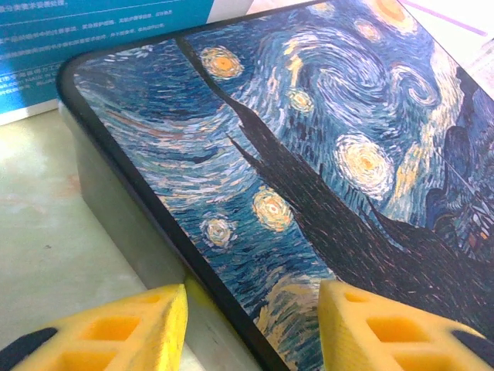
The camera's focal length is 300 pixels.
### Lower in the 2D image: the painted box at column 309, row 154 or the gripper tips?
the gripper tips

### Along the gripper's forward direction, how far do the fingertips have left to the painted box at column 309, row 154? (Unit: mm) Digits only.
38

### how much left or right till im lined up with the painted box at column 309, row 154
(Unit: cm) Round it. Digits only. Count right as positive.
2

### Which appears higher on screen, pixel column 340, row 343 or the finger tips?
the finger tips

